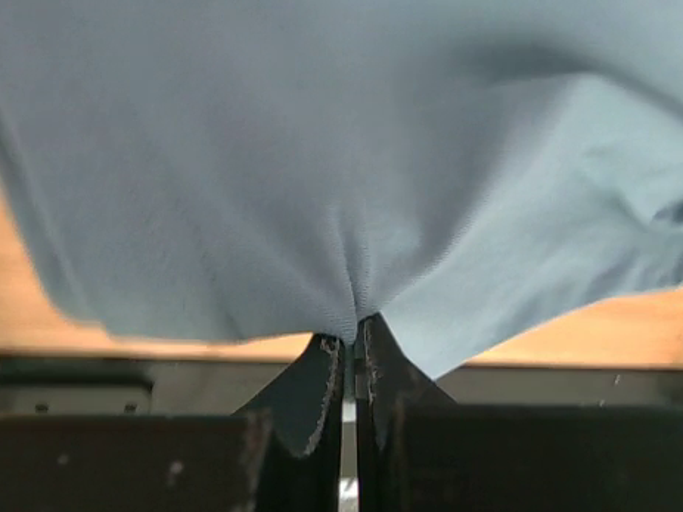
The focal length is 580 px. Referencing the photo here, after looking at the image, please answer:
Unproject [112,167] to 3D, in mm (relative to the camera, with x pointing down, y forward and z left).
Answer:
(-33, 219, 85)

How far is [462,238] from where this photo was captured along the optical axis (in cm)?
24.9

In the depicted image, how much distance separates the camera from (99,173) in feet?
0.72

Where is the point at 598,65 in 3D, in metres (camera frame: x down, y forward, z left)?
(-0.083, 0.246, -0.112)

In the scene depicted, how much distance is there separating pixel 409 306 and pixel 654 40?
6.33 inches

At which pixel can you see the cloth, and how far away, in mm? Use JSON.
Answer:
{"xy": [379, 112], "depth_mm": 235}

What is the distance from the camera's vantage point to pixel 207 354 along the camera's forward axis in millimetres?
298

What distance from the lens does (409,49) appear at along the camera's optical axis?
0.22 m

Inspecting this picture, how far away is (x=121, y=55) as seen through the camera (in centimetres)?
20.2

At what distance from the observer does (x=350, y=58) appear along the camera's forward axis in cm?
22.0

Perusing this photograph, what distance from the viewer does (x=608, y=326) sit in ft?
1.20

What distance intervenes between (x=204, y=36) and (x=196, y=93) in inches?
0.82

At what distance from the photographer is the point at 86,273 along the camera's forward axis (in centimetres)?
24.1

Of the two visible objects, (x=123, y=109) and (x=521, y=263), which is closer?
(x=123, y=109)

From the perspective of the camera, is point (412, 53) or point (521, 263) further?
point (521, 263)

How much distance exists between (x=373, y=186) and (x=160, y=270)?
95 millimetres

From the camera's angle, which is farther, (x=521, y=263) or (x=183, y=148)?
(x=521, y=263)

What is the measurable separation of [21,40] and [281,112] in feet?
0.29
